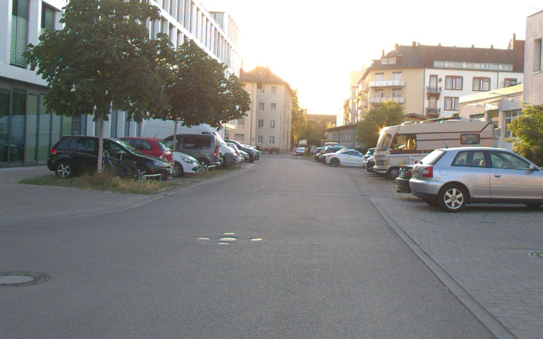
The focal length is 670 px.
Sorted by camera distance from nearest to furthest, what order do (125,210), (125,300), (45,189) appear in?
(125,300)
(125,210)
(45,189)

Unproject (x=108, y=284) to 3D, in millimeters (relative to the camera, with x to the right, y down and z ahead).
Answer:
(-1721, 1152, 7191)

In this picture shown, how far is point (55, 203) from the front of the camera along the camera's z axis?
1569 cm

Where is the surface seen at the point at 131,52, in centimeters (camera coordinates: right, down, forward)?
(-435, -348, 2096)

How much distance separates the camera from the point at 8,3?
25.5 metres

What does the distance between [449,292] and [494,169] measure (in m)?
8.84

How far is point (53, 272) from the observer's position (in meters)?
7.76

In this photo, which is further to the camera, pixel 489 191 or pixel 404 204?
pixel 404 204

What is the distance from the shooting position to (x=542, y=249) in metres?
9.93

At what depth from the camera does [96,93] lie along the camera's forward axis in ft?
65.1

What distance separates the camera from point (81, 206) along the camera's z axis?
15.2m

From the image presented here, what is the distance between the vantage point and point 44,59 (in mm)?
21178

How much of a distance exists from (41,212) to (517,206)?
35.1 ft

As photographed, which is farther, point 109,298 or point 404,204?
point 404,204

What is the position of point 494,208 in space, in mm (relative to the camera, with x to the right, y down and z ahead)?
(5193, 864, 15579)

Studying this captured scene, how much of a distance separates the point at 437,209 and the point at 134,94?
31.3 feet

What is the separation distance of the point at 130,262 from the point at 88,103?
13.4 metres

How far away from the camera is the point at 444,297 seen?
6843 millimetres

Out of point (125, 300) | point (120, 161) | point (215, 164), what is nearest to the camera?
point (125, 300)

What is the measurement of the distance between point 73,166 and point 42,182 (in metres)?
3.01

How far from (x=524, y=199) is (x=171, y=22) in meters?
41.7

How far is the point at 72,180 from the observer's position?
68.3ft
